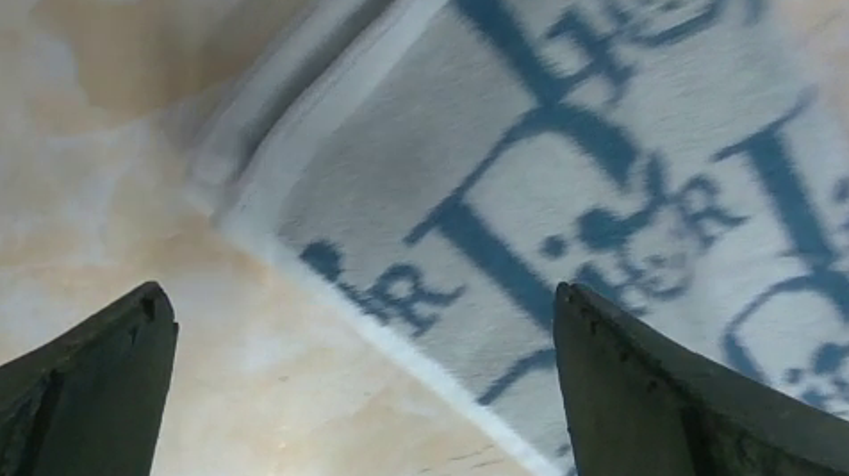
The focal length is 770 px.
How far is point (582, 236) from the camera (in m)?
0.202
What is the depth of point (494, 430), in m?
0.222
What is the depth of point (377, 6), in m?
0.174
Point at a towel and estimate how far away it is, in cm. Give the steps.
Location: (562, 125)
Edge pixels: (341, 304), (791, 49)
Size in the image = √((791 − 341)² + (304 − 49)²) = 517 px
Real size ≈ 13.7 cm
Depth = focal length × real size ÷ size in the image = 770 × 13.7 ÷ 517 = 20.4 cm
